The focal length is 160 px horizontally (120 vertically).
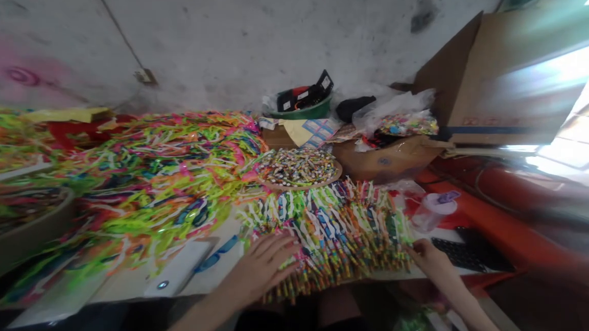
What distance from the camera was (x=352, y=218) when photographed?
1.531ft

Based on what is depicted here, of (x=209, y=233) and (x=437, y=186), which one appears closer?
(x=209, y=233)

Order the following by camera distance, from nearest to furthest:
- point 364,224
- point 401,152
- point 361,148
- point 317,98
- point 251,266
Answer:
point 251,266 → point 364,224 → point 401,152 → point 361,148 → point 317,98

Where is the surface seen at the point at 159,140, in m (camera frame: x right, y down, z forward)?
(-0.684, -0.167, 0.970)

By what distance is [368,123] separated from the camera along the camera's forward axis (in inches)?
24.08

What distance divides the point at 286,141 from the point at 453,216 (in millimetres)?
853

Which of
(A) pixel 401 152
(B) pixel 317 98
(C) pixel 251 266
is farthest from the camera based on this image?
(B) pixel 317 98

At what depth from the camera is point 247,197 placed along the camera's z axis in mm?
751

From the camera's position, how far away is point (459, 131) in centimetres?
58.4

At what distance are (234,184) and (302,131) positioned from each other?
1.492 feet

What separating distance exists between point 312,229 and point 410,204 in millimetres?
454

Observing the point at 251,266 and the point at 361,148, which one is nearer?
the point at 251,266

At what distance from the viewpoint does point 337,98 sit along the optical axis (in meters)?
0.877

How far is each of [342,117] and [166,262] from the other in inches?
38.52

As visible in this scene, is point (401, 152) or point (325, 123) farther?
point (325, 123)

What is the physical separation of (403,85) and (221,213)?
4.825ft

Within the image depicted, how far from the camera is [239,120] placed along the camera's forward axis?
0.976 meters

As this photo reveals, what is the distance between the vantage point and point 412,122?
1.783 ft

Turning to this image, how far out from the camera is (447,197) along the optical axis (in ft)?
1.311

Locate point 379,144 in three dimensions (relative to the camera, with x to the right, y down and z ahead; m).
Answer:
(0.347, -0.116, 0.610)

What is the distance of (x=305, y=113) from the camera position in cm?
75.2

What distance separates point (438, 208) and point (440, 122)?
1.709 feet

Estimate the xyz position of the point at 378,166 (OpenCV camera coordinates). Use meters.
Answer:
(0.338, 0.002, 0.605)
